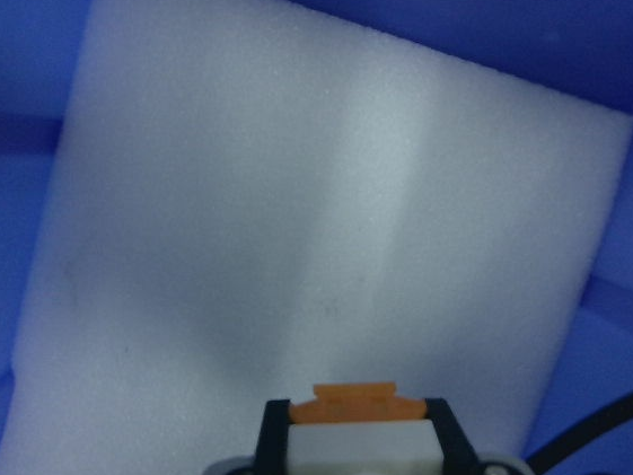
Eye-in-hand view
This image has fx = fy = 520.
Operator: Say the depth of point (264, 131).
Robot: ~192 millimetres.
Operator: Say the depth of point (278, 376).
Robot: ~207 millimetres.
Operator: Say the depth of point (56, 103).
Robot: ~180 millimetres.
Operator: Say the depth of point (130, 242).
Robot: ~197 millimetres.
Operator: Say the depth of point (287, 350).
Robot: ~206 millimetres.
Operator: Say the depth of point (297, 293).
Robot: ~203 millimetres.
